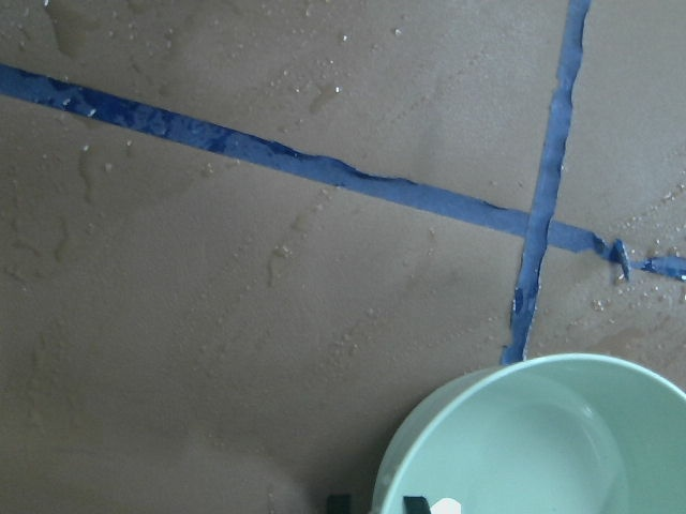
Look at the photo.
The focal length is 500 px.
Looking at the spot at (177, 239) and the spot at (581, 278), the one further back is the spot at (581, 278).
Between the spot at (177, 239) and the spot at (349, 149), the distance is seven centimetres.
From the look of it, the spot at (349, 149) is eighteen centimetres from the camera.
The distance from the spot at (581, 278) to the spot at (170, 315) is fifteen centimetres.
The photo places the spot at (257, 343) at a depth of seventeen centimetres.
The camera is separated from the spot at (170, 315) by seventeen centimetres.
